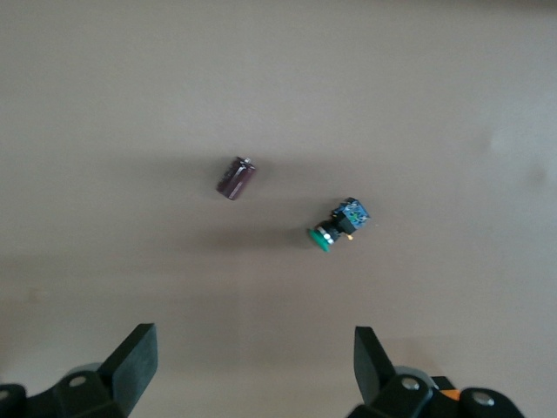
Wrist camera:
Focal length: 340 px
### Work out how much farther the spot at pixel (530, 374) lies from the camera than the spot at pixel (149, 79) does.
159 millimeters

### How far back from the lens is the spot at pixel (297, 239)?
477 millimeters

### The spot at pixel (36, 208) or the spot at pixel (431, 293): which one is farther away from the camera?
the spot at pixel (431, 293)

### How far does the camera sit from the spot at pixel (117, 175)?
434 millimeters

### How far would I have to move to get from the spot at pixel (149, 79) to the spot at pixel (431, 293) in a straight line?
501 millimeters

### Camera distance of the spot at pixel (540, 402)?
587 millimeters

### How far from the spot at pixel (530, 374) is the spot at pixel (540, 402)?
64 millimeters

